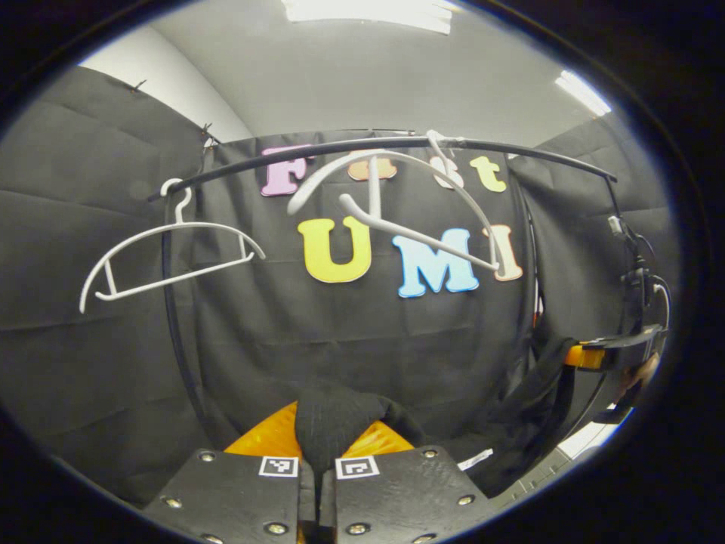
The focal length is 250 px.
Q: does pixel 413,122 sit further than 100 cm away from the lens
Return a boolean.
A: True
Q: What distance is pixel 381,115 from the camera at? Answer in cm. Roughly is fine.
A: 232 cm
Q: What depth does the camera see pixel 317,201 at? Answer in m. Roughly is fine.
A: 1.06 m
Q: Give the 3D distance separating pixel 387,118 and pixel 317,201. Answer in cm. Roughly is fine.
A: 224 cm
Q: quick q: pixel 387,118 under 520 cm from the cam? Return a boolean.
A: True
